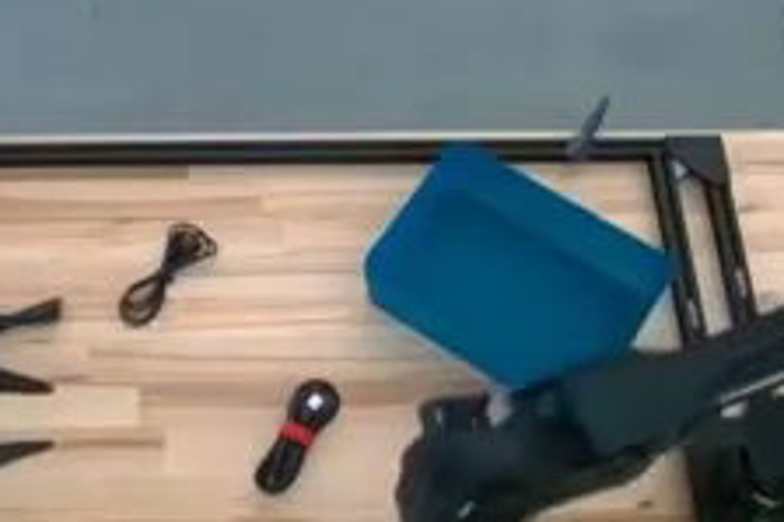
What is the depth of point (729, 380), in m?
0.684
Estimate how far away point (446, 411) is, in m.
0.881
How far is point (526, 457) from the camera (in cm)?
73.6
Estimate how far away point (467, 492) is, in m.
0.730
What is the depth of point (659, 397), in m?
0.697
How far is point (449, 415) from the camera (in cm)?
88.1
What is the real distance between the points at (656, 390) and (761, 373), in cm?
6.1
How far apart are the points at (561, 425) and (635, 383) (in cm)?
5.4
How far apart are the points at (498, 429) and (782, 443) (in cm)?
28.6
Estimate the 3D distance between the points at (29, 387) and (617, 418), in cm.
41.0
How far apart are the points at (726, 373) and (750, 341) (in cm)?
2.4
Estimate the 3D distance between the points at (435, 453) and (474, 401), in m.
0.167
